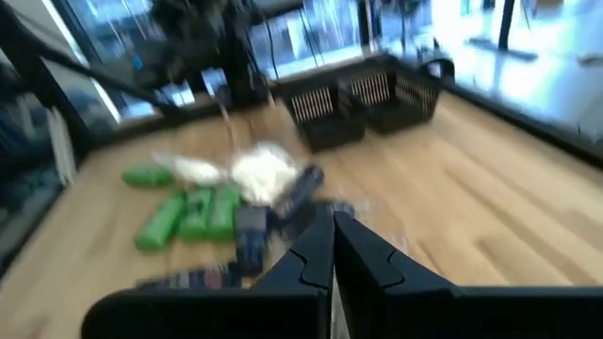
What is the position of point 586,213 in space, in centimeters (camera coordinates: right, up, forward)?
(27.8, -4.4, 30.3)

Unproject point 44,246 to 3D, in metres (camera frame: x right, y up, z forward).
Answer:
(-0.370, -0.108, 0.424)

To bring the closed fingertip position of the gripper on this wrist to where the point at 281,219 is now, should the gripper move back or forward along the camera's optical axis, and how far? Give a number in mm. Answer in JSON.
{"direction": "forward", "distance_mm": 243}

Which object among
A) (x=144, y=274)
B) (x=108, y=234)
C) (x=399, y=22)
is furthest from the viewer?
(x=399, y=22)

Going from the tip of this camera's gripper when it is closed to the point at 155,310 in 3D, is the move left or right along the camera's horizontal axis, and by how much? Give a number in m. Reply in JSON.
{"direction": "left", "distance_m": 0.028}

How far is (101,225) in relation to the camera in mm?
439

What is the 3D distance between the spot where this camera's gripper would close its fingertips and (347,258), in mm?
28

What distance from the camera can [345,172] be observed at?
43.2 cm

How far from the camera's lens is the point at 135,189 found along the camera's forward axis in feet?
1.655

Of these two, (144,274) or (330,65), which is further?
(330,65)

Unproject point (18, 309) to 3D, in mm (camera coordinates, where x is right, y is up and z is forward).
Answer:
(-325, -157, 341)

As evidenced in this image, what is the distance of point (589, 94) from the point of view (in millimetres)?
1999

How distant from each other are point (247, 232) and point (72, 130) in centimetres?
53.5

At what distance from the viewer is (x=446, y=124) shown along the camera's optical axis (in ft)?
1.591

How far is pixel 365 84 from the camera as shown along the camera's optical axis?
0.576 meters

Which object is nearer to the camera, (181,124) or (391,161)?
(391,161)

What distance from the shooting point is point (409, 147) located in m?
0.454

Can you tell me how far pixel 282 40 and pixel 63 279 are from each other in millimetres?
3441

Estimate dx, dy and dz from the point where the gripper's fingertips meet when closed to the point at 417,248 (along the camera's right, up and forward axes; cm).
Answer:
(10.0, -6.1, 19.9)

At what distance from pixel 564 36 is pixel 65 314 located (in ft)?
13.114

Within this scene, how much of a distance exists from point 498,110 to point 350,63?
0.404 m

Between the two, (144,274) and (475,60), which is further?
(475,60)

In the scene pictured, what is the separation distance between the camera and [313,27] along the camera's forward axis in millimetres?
3400

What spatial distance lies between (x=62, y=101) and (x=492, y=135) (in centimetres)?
77.2

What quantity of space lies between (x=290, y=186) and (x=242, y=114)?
0.337m

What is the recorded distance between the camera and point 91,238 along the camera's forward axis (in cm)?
41.9

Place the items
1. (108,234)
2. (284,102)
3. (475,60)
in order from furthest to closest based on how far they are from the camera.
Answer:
(475,60) → (284,102) → (108,234)
